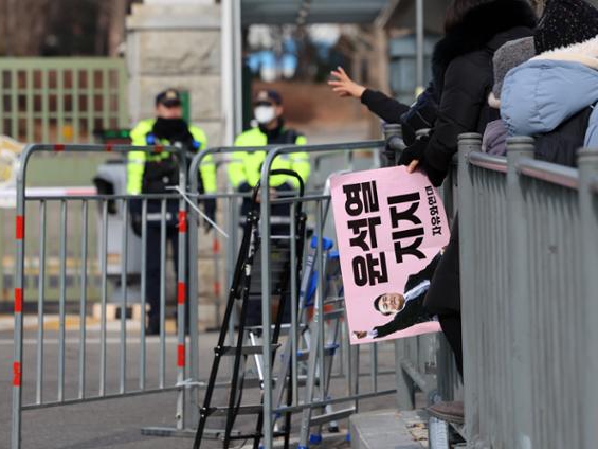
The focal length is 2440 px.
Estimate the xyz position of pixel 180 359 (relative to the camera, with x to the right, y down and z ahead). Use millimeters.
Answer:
(-619, 705, 12724)

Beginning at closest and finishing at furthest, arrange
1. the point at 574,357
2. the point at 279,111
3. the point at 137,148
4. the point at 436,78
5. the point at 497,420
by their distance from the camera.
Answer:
the point at 574,357, the point at 497,420, the point at 436,78, the point at 137,148, the point at 279,111

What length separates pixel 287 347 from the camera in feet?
37.8

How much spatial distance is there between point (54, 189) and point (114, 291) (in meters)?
1.76

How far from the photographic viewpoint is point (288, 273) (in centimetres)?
1164

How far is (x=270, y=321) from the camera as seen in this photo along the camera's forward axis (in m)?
10.7

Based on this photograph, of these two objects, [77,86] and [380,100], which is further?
[77,86]

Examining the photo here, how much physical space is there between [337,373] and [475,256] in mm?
5859

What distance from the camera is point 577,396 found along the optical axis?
5.70 metres

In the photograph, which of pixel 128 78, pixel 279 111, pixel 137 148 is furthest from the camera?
pixel 128 78

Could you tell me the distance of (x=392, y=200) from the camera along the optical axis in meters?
9.97

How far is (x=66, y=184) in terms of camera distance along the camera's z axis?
2332cm

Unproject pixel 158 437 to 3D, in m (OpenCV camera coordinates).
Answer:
(-0.73, 1.10, 12.56)

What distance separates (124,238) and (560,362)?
275 inches

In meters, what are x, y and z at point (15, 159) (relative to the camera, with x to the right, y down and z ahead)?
(-2.67, -0.61, 22.96)

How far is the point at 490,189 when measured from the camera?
7521 mm

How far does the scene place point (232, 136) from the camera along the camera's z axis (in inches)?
831

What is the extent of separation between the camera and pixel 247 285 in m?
11.4

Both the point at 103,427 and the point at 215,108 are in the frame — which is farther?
the point at 215,108

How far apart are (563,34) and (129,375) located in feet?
27.5

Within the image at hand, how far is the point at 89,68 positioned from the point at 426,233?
13.2 meters

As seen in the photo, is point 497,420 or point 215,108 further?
point 215,108

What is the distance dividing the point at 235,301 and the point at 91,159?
11133 millimetres
